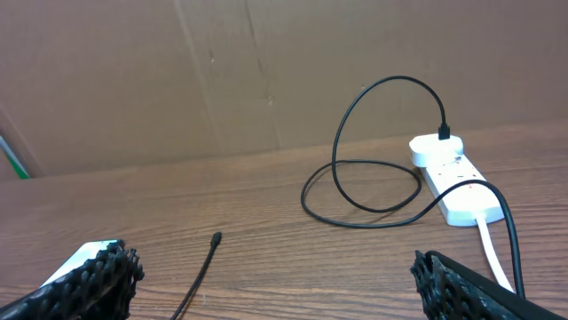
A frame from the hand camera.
closer to camera: pixel (177, 260) or pixel (228, 162)? pixel (177, 260)
How do pixel (412, 168) and pixel (82, 202) compare, which is closer to the camera? pixel (412, 168)
How far away from the viewer does pixel (351, 140) sit? approx. 61.8 cm
What's the z-distance of pixel (264, 132) from the camera? approx. 65.6 cm
